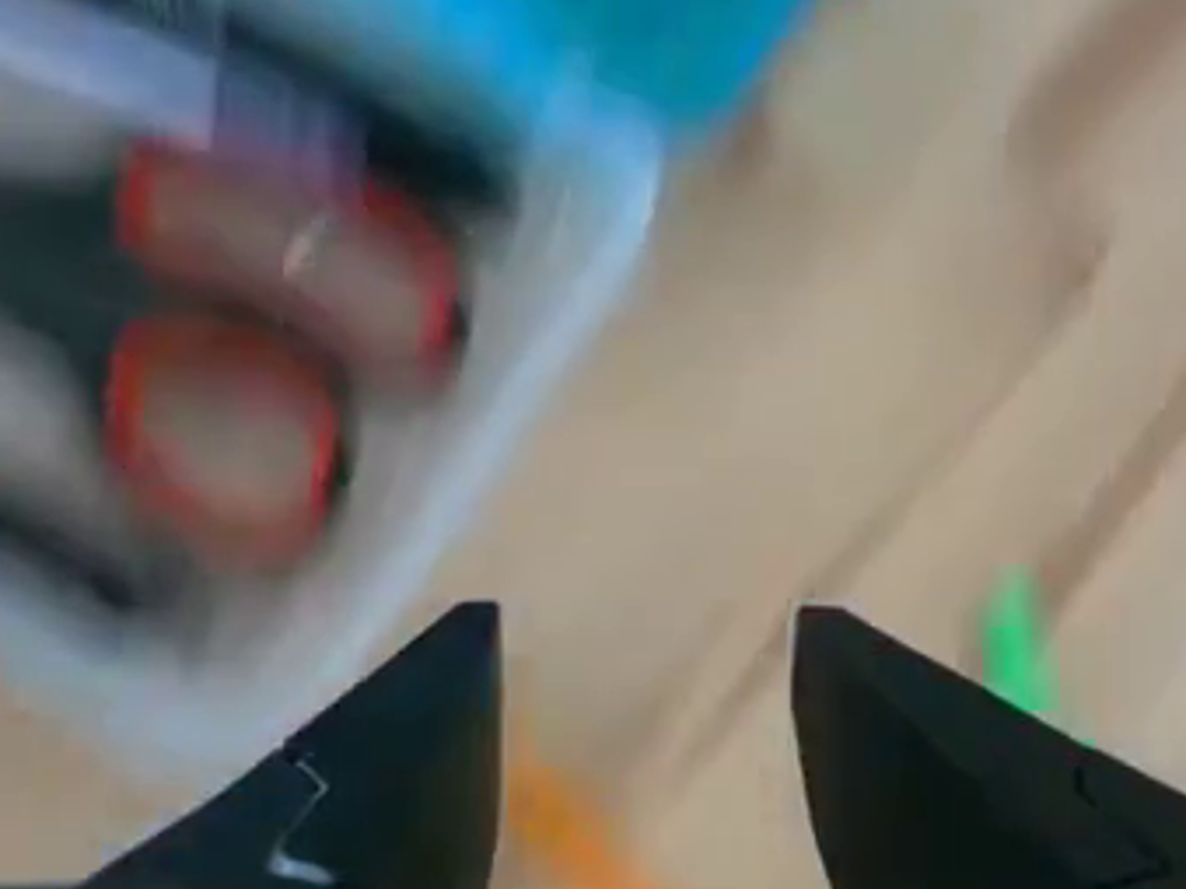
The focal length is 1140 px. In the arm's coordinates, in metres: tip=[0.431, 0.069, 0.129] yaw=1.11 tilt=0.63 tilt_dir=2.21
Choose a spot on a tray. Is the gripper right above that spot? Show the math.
Tray: pixel (355, 593)
Spot straight below the gripper: (405, 672)
Gap right in the picture ≈ -0.011 m
Gap up in the picture ≈ 0.016 m
Picture right, in the arm's axes = (cos(yaw), sin(yaw)) = (cos(1.11), sin(1.11)) = (0.445, 0.896)
Picture up, in the arm's axes = (-sin(yaw), cos(yaw)) = (-0.896, 0.445)
Move = gap right × picture right + gap up × picture up = -0.011 × (0.445, 0.896) + 0.016 × (-0.896, 0.445) = (-0.019, -0.003) m
New position = tip + move = (0.431, 0.069) + (-0.019, -0.003) = (0.412, 0.066) m
Distance to move = √((-0.019)² + (-0.003)²) = 0.019 m
Lined up (within 0.02 m)? 0.019 < 0.02, so yes
